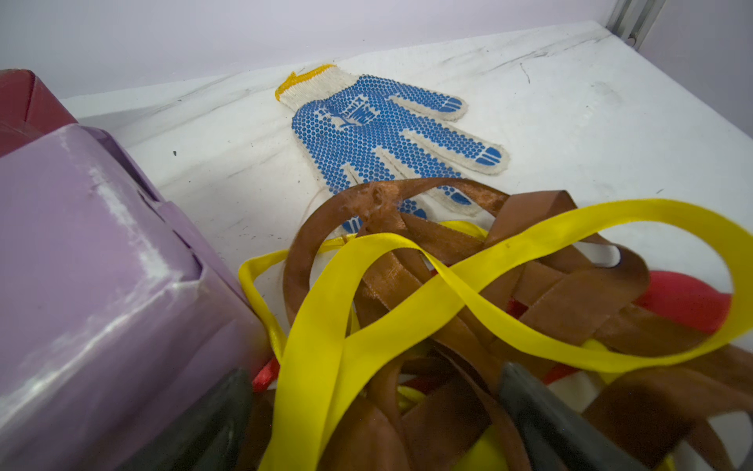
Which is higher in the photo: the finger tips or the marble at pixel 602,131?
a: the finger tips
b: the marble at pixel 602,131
b
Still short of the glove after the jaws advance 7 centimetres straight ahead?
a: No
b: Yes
b
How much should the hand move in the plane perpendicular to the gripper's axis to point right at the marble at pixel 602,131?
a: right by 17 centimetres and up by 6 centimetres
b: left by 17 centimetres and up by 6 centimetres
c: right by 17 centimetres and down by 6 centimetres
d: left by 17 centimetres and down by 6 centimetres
a
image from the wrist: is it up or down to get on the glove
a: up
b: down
a
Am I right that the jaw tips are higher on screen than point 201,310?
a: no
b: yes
a
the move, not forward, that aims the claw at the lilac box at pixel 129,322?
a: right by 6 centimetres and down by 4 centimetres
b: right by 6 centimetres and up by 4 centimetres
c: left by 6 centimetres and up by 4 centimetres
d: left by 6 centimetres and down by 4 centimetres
c
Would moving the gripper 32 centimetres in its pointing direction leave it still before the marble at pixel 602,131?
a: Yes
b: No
b
